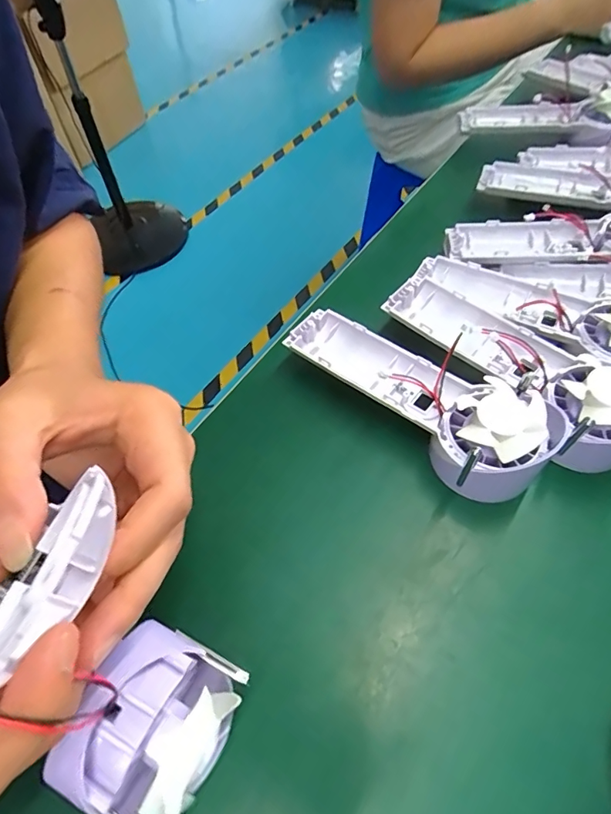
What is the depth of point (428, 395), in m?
0.273
